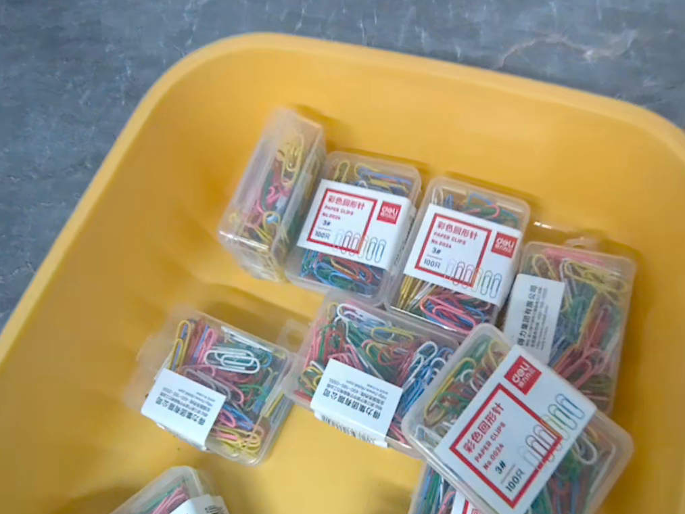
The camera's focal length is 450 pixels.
Which of the point at 203,423 and the point at 104,30 is at the greater distance from the camera? Answer in a sentence.
=> That would be the point at 104,30.
From where the camera stands, is the point at 172,293 or the point at 67,278 closer? Answer in a sentence.
=> The nearer one is the point at 67,278.
So how far away from us is the point at 306,336 in this picture? Tell me briefly.
=> 210 millimetres from the camera.
Range to the point at 354,113? Tell me briefly.
=> About 227 millimetres.
distance from camera to the point at 32,315? Tell me briefly.
=> Approximately 201 millimetres.
